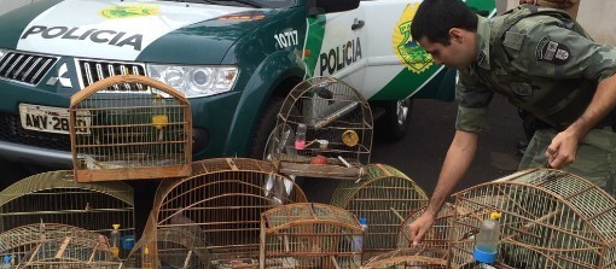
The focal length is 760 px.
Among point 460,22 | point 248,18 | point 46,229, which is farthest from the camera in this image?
point 248,18

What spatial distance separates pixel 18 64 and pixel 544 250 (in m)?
2.98

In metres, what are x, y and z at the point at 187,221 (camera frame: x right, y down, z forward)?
(-0.64, 0.46, 4.07)

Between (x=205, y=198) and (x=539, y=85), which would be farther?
(x=205, y=198)

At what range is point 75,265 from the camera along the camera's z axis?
3.26 metres

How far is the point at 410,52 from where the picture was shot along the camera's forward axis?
5.90m

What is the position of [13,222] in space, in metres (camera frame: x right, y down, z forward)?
(-1.58, 0.47, 4.12)

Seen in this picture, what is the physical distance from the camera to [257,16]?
4629 millimetres

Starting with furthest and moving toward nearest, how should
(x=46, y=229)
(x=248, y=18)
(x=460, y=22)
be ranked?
(x=248, y=18) → (x=46, y=229) → (x=460, y=22)

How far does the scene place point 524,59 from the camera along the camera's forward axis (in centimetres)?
307

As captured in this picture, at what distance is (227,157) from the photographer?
4216 mm

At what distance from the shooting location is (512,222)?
10.0 ft

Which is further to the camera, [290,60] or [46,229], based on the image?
[290,60]

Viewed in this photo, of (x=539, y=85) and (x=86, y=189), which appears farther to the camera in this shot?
(x=86, y=189)

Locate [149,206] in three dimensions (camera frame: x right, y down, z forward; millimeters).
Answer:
(-987, 450, 4751)

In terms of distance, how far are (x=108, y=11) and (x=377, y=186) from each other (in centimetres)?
192

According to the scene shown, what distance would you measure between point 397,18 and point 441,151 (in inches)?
53.3

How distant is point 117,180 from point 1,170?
3.62 ft

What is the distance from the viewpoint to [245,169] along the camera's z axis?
4.03 metres

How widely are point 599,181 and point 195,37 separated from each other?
2.24 meters

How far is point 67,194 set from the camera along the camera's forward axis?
4.29 metres

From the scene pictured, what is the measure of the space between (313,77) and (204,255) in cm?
137

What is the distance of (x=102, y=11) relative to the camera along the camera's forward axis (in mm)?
4605
